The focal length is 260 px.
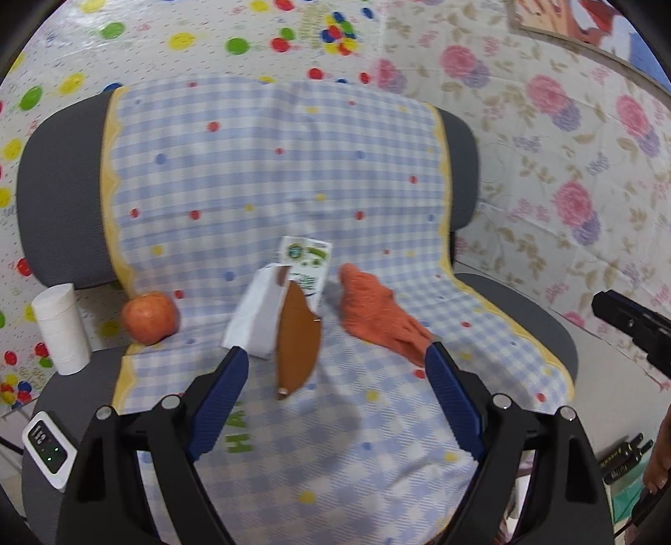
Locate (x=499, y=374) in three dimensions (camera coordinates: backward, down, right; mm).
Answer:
(-264, 127, 209)

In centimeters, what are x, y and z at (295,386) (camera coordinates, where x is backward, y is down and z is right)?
(-22.4, 10.6, -3.8)

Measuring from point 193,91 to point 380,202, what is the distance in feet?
1.097

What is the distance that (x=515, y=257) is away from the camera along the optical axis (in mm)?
559

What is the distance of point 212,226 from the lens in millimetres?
300

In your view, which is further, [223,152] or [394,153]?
[394,153]

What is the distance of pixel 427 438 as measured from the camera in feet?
0.611

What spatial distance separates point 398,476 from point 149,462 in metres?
0.218

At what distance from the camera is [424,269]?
48.8cm

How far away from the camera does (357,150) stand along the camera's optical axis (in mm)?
374

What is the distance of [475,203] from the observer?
509mm

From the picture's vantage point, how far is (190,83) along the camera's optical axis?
23.9cm

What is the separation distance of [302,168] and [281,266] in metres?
0.140

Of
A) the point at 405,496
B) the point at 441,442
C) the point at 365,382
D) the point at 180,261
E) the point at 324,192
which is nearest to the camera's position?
the point at 405,496

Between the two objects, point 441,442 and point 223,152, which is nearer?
point 441,442

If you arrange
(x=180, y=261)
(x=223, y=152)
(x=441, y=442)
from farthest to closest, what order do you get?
1. (x=180, y=261)
2. (x=223, y=152)
3. (x=441, y=442)

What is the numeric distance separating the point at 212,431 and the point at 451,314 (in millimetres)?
388

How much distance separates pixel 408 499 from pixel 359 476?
4.6 cm

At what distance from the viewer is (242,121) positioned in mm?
278

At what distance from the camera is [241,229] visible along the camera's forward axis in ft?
1.052

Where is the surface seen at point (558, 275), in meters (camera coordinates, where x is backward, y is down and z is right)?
(-0.479, 0.002, 0.561)

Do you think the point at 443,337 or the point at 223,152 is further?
the point at 443,337

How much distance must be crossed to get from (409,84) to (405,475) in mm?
857
